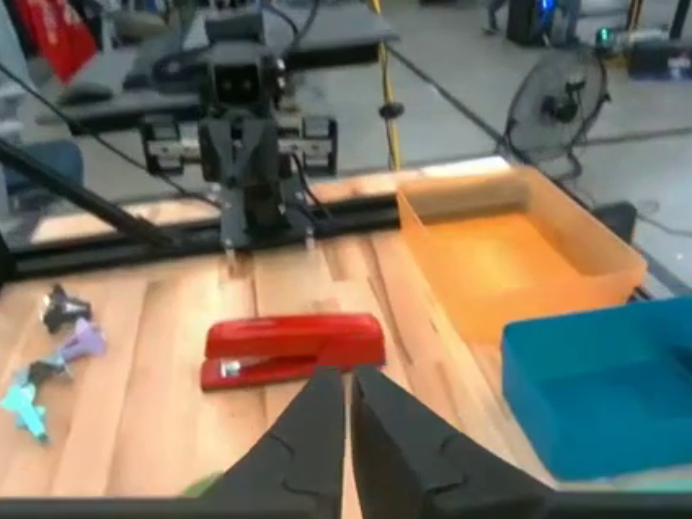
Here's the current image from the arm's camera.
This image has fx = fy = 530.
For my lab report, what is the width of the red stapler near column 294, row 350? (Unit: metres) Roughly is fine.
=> 0.06
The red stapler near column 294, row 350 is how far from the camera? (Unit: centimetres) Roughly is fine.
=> 50
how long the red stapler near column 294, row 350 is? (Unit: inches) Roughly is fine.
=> 7
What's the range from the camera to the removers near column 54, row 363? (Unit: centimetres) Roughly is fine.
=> 55
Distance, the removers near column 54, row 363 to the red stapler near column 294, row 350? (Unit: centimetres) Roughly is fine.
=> 25
